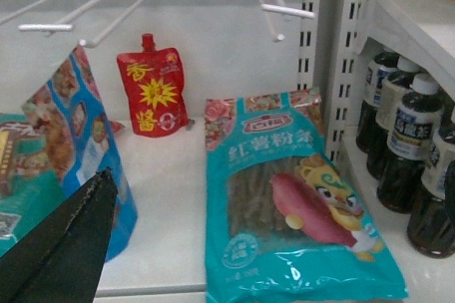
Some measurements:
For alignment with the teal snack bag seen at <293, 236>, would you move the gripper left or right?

right

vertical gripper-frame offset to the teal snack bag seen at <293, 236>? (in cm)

28.0 down

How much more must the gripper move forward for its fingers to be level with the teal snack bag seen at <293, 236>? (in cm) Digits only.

22.1

